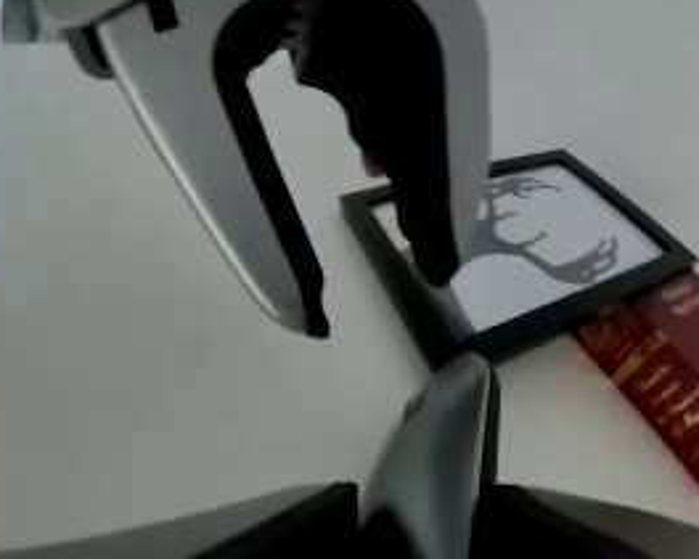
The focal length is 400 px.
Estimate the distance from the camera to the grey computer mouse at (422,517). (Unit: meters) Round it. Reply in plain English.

Roughly 0.09 m.

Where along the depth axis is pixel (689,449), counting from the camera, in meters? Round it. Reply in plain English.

Roughly 0.16 m from the viewpoint.

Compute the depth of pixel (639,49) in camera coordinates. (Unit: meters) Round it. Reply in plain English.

Roughly 0.30 m.

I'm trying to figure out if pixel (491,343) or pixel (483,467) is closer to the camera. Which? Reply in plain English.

Looks like pixel (483,467).

